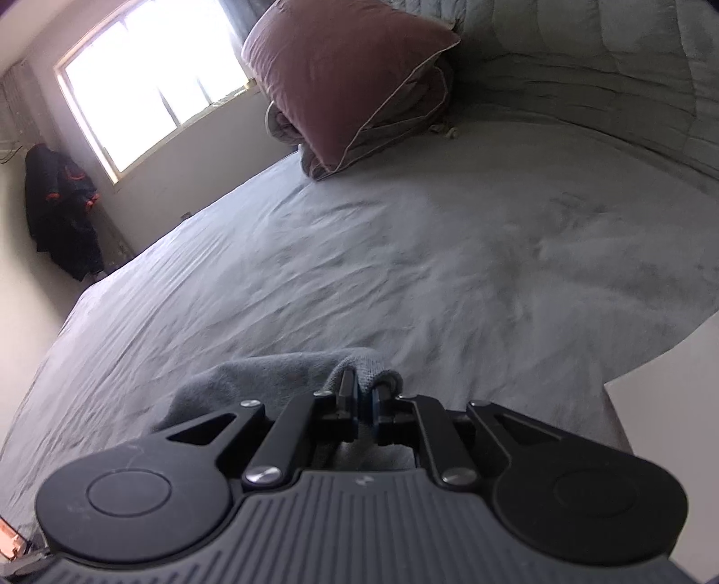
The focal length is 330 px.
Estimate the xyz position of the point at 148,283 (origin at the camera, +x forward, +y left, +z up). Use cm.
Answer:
(86.0, 64.4, 4.6)

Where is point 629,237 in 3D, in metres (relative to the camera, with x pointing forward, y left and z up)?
(0.251, -0.268, 0.061)

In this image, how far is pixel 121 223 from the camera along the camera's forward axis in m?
2.100

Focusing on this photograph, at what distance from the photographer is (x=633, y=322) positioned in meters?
0.196

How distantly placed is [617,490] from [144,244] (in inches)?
113.61

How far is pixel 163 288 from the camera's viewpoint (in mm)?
745

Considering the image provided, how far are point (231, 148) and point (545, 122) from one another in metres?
2.164

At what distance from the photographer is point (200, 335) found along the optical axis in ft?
1.546

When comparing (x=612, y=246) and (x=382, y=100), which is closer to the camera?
(x=612, y=246)

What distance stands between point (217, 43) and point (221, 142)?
0.817 metres

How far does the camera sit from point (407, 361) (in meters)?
0.281

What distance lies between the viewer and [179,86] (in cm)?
182.1

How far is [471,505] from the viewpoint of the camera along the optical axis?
0.047 meters

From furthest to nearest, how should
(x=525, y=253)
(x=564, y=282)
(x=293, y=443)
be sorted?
(x=525, y=253) → (x=564, y=282) → (x=293, y=443)

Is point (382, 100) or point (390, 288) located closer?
point (390, 288)

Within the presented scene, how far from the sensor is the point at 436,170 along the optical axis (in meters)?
0.535

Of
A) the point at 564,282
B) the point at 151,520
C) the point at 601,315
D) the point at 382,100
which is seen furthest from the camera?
the point at 382,100

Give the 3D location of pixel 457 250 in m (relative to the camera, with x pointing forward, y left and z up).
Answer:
(0.360, -0.107, 0.054)

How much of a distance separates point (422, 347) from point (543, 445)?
0.740ft

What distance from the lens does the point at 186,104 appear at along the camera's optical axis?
6.292 ft

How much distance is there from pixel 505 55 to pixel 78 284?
2.715 m

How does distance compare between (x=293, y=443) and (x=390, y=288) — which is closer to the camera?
(x=293, y=443)

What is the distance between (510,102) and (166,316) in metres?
0.857
